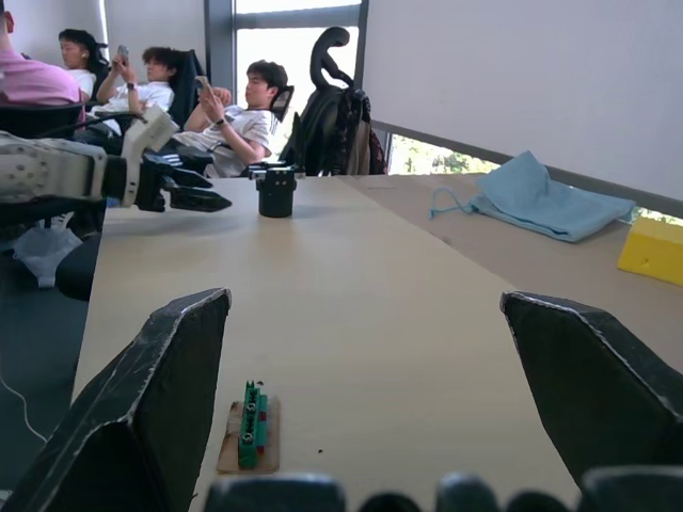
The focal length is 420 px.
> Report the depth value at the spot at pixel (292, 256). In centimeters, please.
45.2
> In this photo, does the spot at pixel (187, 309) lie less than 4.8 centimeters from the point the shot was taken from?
No.
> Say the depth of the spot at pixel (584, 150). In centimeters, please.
77.6
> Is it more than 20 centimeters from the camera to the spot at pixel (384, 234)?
Yes.
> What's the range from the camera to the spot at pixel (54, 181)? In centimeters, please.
42.0
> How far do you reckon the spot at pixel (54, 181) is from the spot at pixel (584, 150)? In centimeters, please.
83.9
